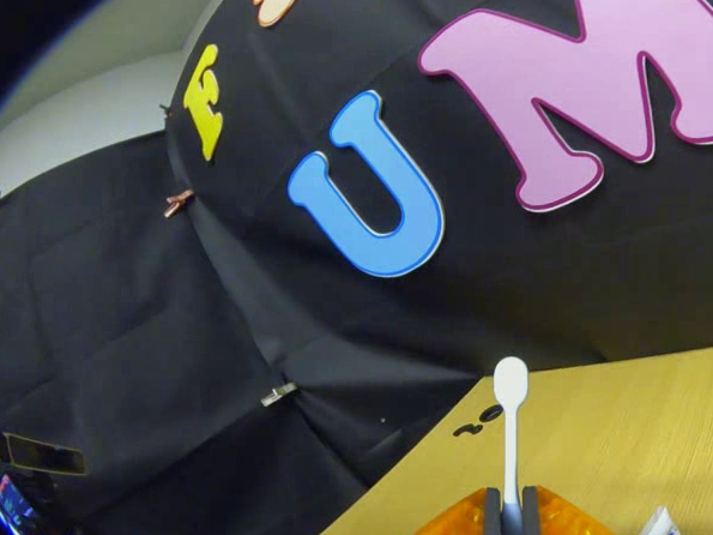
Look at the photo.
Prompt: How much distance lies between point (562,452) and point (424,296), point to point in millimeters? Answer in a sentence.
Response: The 3D distance between point (562,452) and point (424,296) comes to 395 mm.

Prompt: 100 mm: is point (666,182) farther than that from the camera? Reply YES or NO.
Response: YES

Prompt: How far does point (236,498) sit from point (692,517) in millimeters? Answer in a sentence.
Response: A straight line from point (692,517) to point (236,498) would be 1102 mm long.

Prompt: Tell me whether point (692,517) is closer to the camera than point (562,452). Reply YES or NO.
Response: YES

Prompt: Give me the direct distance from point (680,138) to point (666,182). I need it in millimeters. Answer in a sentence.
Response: The segment joining point (680,138) and point (666,182) has a length of 62 mm.

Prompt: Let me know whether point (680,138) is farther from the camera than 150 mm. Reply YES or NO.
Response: YES

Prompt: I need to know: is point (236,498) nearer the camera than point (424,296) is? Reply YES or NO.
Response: NO

